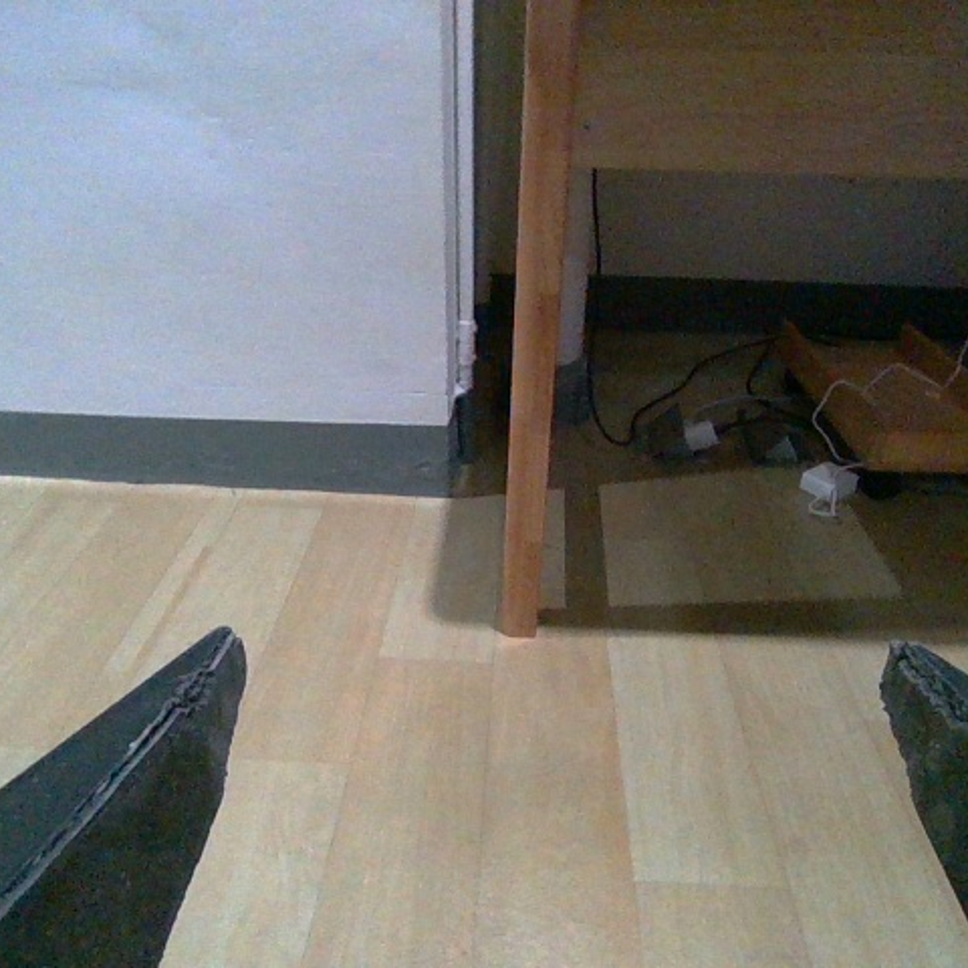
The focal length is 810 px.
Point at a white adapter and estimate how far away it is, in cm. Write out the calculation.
Pixel: (825, 482)
Endpoints: (803, 472), (851, 493)
Size in pixels = √((851 − 803)² + (493 − 472)²) = 52 px
Real size ≈ 6.9 cm
Distance from the camera = focal length × real size ÷ size in pixels = 810 × 6.9 ÷ 52 = 107.5 cm
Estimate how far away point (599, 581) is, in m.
0.96
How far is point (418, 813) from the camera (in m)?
0.68
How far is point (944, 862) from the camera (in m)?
0.09
